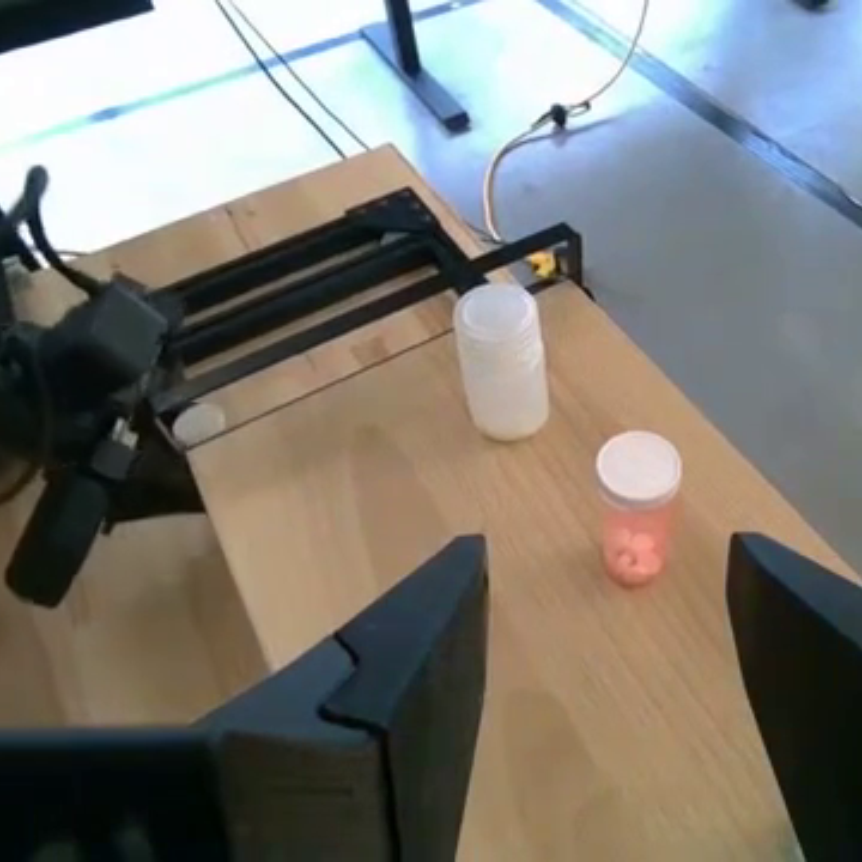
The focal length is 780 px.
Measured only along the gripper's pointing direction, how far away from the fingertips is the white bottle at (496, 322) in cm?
18.8
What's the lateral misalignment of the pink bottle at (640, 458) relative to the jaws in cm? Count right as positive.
+1.8
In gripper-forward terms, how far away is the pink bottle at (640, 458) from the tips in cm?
12.8
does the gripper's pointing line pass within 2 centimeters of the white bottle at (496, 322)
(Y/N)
N
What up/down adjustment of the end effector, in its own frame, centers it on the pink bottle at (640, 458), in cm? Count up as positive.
-3.8
